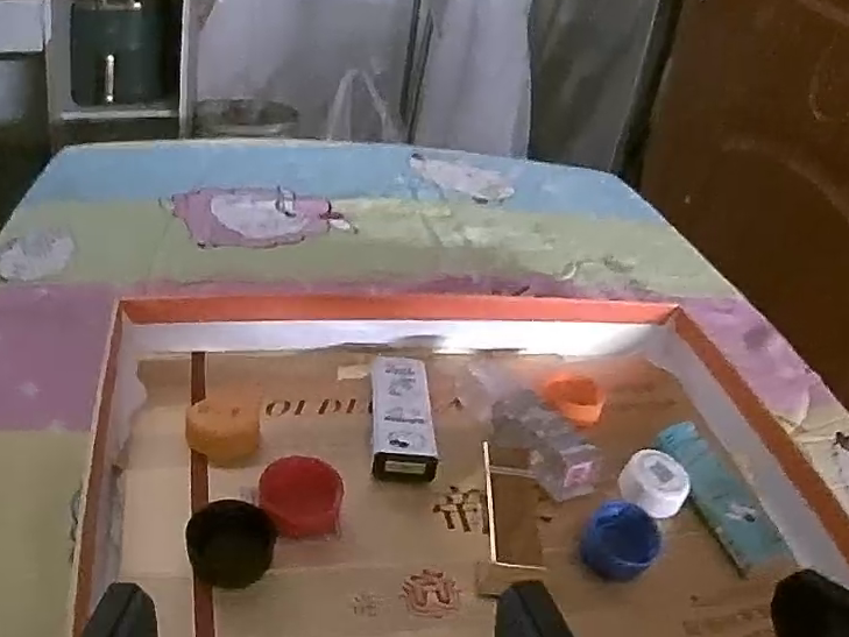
- After rotating the frame by 180°, which direction from the white cap seen at column 652, row 481, left or right, would you look to find the red cap seen at column 303, row 492?
A) right
B) left
- A
- Would moving the white cap seen at column 652, row 481 a bit to the right, as the camera sees it, bring it sideways closer to the red cap seen at column 303, row 492?
A) no
B) yes
- A
